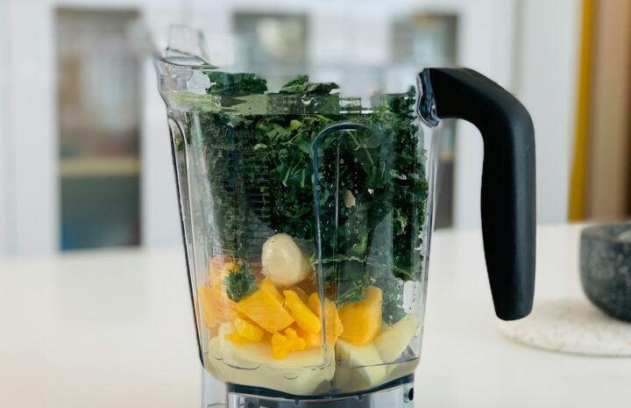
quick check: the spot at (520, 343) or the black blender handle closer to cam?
The black blender handle
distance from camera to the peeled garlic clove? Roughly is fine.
0.77 metres
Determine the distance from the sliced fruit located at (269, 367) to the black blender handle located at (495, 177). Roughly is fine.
0.18 metres
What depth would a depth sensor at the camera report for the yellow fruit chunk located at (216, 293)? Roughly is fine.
0.81 metres
